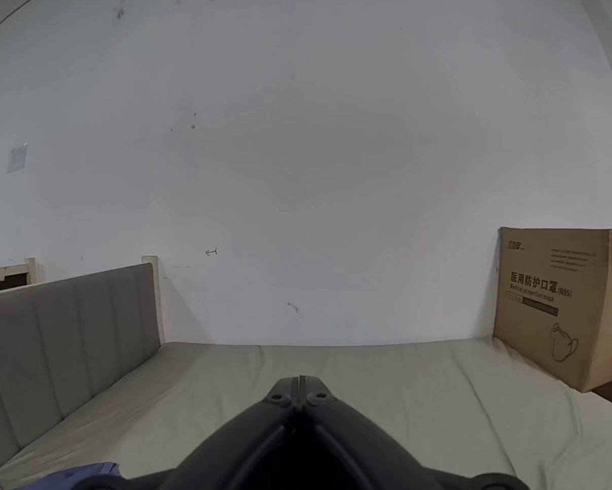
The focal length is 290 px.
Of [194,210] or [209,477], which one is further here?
[194,210]

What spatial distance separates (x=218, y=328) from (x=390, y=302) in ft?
2.388

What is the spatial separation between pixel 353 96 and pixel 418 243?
0.676m

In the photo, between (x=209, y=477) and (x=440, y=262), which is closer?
(x=209, y=477)

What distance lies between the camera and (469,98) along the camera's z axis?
1110 mm

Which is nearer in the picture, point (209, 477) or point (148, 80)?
point (209, 477)

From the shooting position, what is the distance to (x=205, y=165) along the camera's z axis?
3.734ft

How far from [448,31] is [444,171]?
30.71 inches

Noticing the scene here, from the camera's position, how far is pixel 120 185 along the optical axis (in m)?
1.141

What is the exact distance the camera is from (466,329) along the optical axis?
114.4cm

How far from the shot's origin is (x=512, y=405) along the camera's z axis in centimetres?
57.6

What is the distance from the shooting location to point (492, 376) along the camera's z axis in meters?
0.756

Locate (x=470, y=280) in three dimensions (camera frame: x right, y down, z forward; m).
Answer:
(0.726, 0.148, 1.140)

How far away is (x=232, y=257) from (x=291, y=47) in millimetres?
976

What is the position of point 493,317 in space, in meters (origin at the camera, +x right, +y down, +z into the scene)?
(0.879, 0.324, 1.141)

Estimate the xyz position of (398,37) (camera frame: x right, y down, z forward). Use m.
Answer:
(0.445, -0.992, 1.112)

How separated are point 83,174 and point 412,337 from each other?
5.707 feet

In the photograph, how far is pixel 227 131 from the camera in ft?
3.717

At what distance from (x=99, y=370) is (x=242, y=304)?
616 millimetres

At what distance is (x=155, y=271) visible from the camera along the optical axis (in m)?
1.130

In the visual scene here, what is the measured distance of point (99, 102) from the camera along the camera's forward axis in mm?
1130
